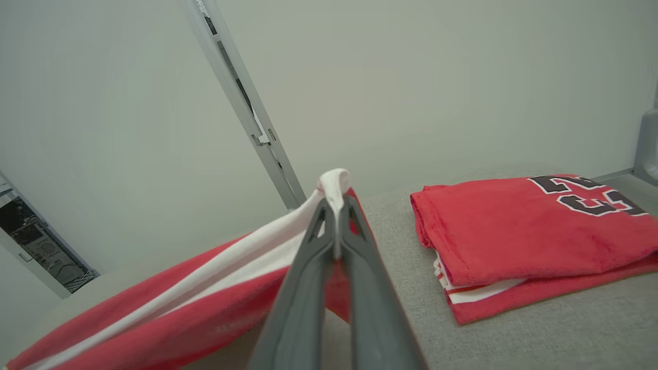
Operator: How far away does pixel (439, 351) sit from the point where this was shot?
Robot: 8.1 in
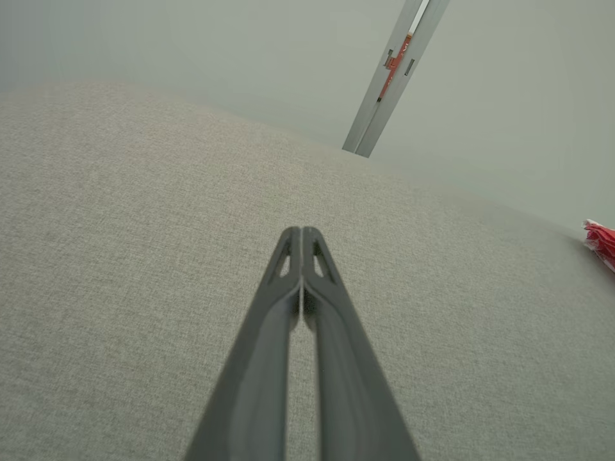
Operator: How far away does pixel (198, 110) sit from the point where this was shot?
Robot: 17.0 in
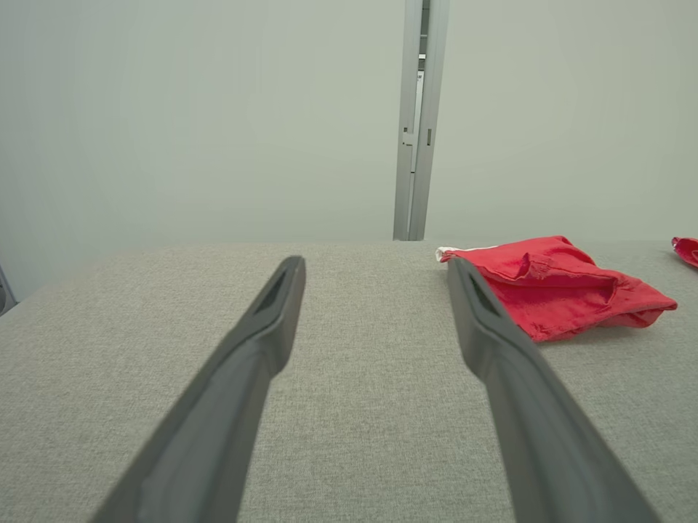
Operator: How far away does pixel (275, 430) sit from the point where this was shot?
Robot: 10.0 in
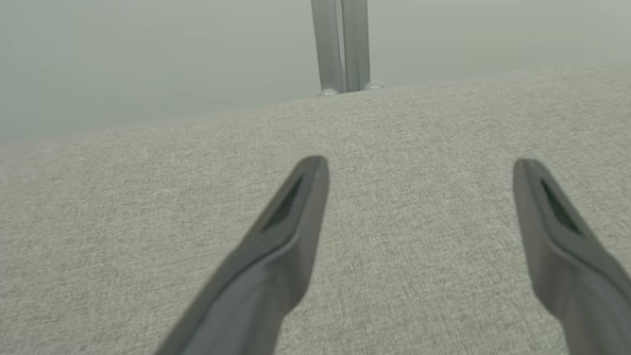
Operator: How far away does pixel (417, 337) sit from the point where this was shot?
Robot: 7.2 in
